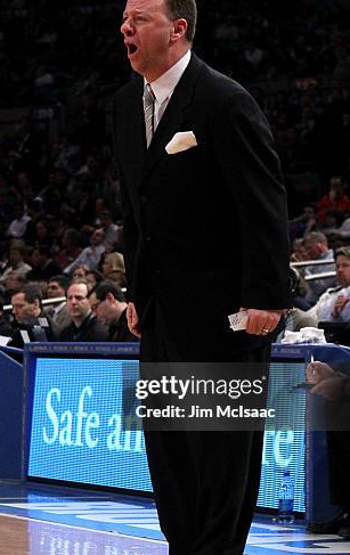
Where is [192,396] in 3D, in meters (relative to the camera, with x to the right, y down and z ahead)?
(0.05, 0.38, 4.20)

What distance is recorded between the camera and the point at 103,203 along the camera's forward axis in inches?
701

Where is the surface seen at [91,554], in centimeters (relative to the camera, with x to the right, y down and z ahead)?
(-34, 112, 538)

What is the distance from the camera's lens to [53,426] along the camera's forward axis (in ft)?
28.2

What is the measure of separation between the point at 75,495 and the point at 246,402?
4154 mm

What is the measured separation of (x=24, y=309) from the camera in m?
11.0

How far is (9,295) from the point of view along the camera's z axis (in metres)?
14.1

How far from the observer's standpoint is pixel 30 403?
8.89 metres

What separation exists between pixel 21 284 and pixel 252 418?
9830 millimetres

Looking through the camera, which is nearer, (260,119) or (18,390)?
(260,119)

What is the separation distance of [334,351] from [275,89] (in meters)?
13.9

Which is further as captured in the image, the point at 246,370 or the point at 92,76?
the point at 92,76

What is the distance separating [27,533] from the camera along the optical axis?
19.9 ft

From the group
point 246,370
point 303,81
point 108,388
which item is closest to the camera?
point 246,370

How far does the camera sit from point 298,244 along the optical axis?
13.1 meters

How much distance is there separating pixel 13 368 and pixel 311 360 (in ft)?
9.25

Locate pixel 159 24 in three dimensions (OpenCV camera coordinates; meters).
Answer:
(-0.05, -0.79, 4.14)

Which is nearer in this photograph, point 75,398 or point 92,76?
point 75,398

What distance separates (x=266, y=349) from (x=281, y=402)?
3.00 metres

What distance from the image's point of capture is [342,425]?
6.75m

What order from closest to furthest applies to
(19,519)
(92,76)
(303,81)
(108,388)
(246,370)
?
(246,370) → (19,519) → (108,388) → (303,81) → (92,76)

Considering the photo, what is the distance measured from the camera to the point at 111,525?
657 centimetres

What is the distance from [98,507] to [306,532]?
137cm
